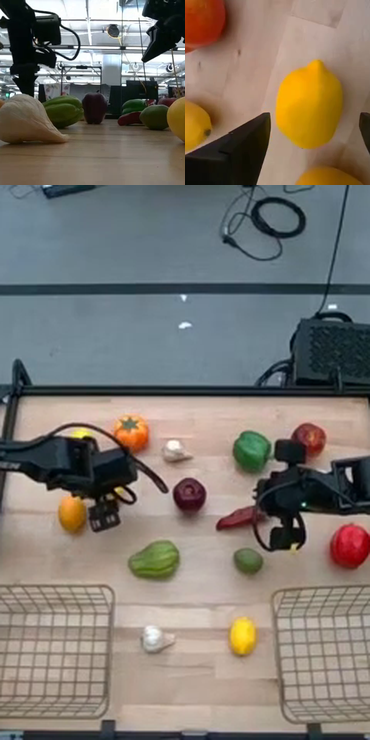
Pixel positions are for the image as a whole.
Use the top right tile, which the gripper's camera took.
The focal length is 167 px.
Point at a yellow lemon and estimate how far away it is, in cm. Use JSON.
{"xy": [309, 103], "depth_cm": 11.7}
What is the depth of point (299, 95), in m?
0.118
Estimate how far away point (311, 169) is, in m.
0.160
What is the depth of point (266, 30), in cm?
16.2
